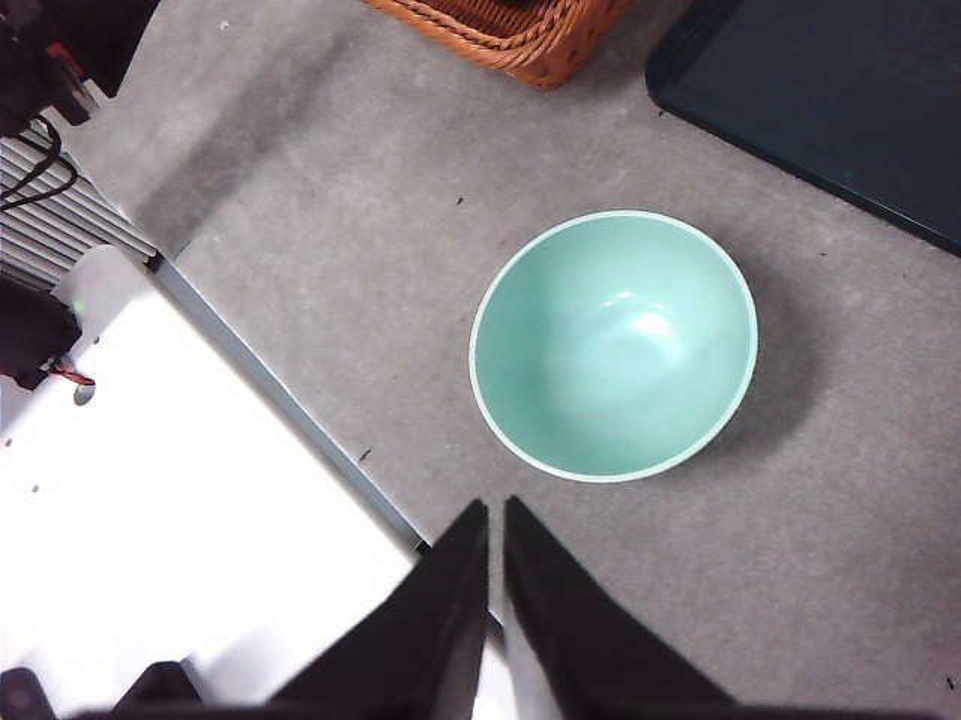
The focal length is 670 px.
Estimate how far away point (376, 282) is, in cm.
40.4
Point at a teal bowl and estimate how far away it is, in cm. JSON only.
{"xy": [616, 330], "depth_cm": 33.4}
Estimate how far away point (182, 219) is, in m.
0.485
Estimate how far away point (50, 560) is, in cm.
42.7
